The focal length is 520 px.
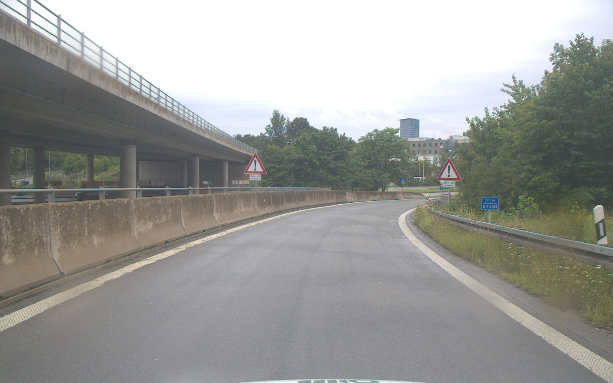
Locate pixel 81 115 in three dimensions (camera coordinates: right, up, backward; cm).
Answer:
(-1303, 394, -2921)

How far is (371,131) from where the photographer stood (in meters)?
74.1

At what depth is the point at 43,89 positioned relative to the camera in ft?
76.1

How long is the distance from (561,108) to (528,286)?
15186mm

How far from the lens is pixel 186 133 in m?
52.2

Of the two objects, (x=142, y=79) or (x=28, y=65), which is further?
(x=142, y=79)

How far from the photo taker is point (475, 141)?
25504 millimetres

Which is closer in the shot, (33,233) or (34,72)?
(33,233)

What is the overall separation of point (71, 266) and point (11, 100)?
17.2 metres

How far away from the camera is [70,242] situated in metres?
7.83

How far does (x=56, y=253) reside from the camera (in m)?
7.43

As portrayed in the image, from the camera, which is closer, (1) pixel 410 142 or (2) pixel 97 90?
(2) pixel 97 90

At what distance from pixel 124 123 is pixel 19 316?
95.2ft

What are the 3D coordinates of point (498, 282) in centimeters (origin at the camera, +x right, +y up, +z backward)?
(306, -147, -843)

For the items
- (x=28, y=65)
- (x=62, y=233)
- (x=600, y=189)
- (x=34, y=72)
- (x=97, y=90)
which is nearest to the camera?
(x=62, y=233)

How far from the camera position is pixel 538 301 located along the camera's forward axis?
23.9 ft

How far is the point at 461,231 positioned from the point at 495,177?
26.2ft

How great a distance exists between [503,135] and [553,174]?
4.30 meters

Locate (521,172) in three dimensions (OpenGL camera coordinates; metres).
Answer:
(8.91, 0.64, -21.87)

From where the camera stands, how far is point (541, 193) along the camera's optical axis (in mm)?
21423

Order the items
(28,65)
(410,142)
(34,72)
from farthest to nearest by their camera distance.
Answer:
(410,142) > (34,72) > (28,65)

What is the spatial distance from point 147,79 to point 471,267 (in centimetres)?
2530

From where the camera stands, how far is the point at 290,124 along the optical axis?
180 feet
